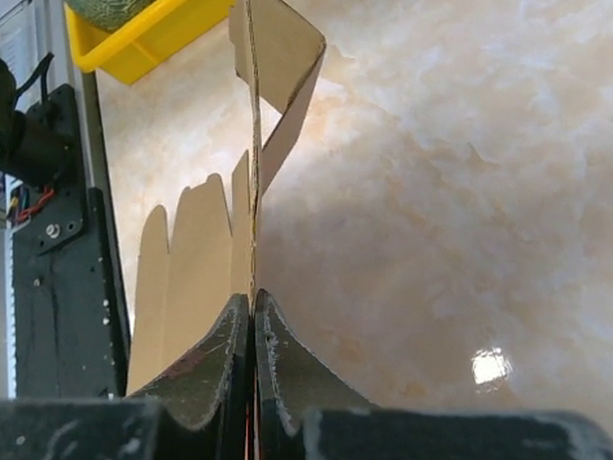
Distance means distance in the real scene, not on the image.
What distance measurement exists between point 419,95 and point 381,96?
0.029m

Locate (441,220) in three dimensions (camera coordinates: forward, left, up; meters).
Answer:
(0.345, -0.089, 0.006)

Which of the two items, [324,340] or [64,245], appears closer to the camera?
[324,340]

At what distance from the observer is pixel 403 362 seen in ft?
1.067

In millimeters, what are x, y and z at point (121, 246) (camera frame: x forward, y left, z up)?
(455, 171, -16)

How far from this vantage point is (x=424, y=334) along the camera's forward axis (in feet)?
1.068

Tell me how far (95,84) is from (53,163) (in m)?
0.119

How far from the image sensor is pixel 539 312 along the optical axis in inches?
11.98

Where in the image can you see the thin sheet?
[274,52]

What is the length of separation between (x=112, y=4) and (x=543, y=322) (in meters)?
0.439

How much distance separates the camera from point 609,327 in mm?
289

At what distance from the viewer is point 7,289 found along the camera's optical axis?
49.6 centimetres

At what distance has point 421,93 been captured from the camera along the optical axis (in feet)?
1.252

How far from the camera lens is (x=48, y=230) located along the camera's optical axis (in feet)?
1.574

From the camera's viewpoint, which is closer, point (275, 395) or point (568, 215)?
point (275, 395)

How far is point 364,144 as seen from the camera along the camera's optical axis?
387mm

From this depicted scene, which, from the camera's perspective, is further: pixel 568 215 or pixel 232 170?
pixel 232 170

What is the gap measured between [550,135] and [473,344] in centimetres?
14.2
